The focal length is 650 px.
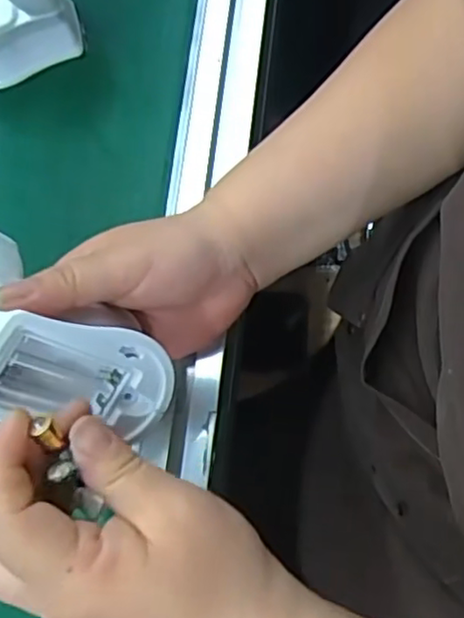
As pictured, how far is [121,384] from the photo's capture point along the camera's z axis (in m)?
0.318

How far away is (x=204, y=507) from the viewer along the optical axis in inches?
10.68

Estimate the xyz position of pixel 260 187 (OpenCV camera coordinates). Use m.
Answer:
(0.017, -0.063, 0.336)

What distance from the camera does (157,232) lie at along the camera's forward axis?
0.328 m

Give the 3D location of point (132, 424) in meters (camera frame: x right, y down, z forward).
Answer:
(-0.044, 0.054, 0.322)

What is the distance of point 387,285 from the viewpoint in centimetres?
38.8

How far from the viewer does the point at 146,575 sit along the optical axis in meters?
0.249

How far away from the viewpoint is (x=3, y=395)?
29.0 centimetres

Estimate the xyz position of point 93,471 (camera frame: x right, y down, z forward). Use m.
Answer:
(-0.052, 0.063, 0.270)

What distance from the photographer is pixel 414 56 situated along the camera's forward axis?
0.342 m

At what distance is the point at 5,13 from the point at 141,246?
18.5 centimetres

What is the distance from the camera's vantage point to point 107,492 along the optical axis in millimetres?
269

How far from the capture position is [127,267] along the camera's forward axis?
31.0cm
